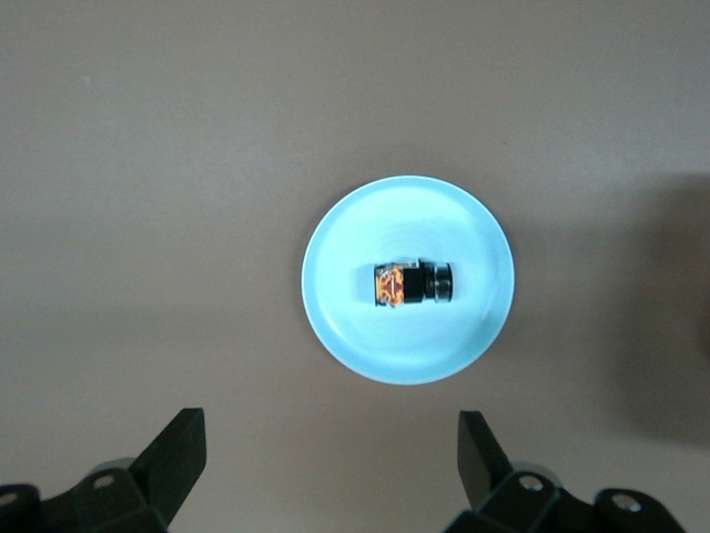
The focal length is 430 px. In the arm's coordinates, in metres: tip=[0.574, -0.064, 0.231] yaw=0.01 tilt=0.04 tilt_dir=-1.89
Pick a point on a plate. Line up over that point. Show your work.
Plate: pixel (361, 333)
Where the gripper would land: (350, 307)
Error right in the image ≈ 0.009 m
Error up in the image ≈ -0.025 m
Image right, in the arm's axes = (cos(yaw), sin(yaw)) = (cos(0.01), sin(0.01)) = (1.000, 0.010)
Image up, in the arm's axes = (-sin(yaw), cos(yaw)) = (-0.010, 1.000)
Move = error right · image right + error up · image up = 0.009 · (1.000, 0.010) + (-0.025) · (-0.010, 1.000) = (0.009, -0.025) m
New position = tip + move = (0.574, -0.064) + (0.009, -0.025) = (0.583, -0.089) m
Distance to move = √(0.009² + (-0.025)²) = 0.027 m
Already lined up (within 0.02 m)? 0.027 ≥ 0.02, so no
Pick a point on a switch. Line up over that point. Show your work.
Switch: pixel (414, 284)
Where the gripper would land: (350, 307)
Error right in the image ≈ 0.055 m
Error up in the image ≈ 0.024 m
Image right, in the arm's axes = (cos(yaw), sin(yaw)) = (cos(0.01), sin(0.01)) = (1.000, 0.010)
Image up, in the arm's axes = (-sin(yaw), cos(yaw)) = (-0.010, 1.000)
Move = error right · image right + error up · image up = 0.055 · (1.000, 0.010) + 0.024 · (-0.010, 1.000) = (0.055, 0.025) m
New position = tip + move = (0.574, -0.064) + (0.055, 0.025) = (0.629, -0.039) m
Distance to move = √(0.055² + 0.025²) = 0.060 m
Already lined up (within 0.02 m)? 0.060 ≥ 0.02, so no
